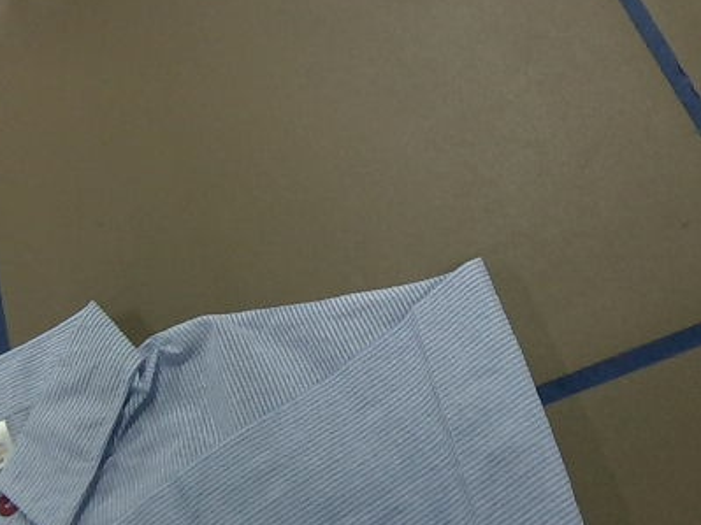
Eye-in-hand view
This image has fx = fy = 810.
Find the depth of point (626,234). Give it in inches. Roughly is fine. Maybe 16 inches.
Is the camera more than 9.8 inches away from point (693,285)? yes
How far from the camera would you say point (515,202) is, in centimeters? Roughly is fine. About 42 centimeters.
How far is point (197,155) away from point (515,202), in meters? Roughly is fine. I'd say 0.19 meters.
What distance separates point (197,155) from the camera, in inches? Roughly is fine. 19 inches or so.
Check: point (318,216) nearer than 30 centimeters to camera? no
